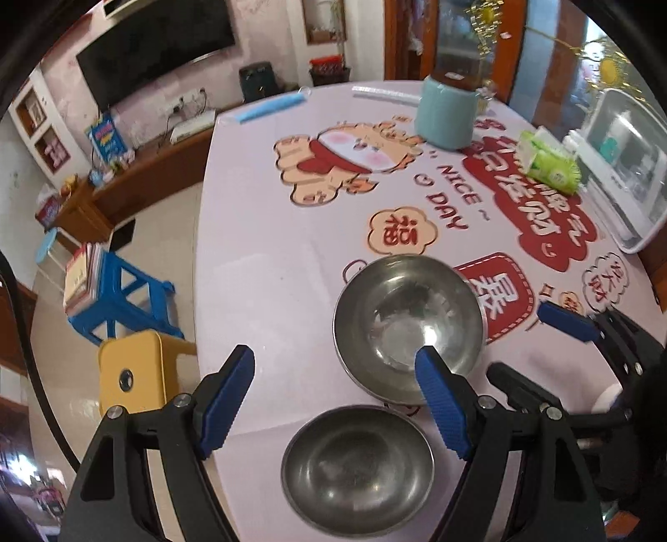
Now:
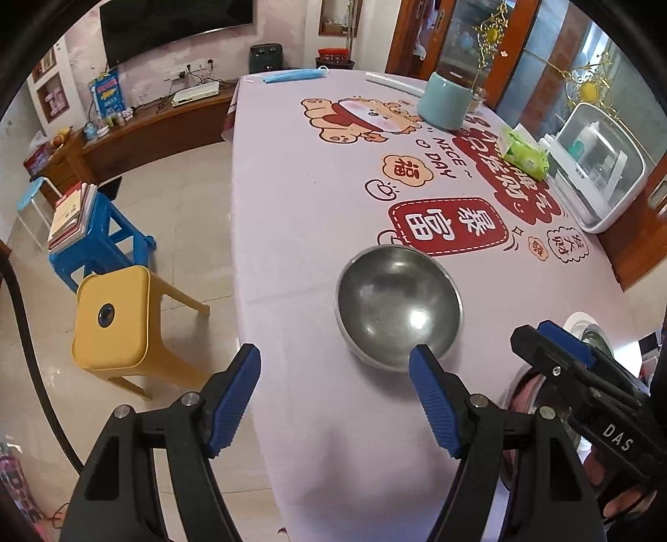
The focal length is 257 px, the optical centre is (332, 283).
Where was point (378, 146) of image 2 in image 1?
[364, 200]
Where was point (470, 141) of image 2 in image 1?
[484, 158]
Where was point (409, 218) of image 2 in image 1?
hidden
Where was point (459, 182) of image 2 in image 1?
[471, 234]
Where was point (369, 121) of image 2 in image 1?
[355, 159]
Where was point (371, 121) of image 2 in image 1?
[357, 159]
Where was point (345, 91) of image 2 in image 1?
[328, 118]
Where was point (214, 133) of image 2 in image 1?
hidden
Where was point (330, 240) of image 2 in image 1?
[297, 367]
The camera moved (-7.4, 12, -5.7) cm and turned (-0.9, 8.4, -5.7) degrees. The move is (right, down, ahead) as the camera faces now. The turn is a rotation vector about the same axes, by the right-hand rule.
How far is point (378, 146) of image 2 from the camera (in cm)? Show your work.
Match in image 1: (364, 200)
Lens distortion: too large to triangulate
Estimated depth ≈ 39.1 cm
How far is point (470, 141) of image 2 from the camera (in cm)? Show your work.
Match in image 1: (484, 158)
Lens distortion: too large to triangulate
Estimated depth ≈ 47.0 cm
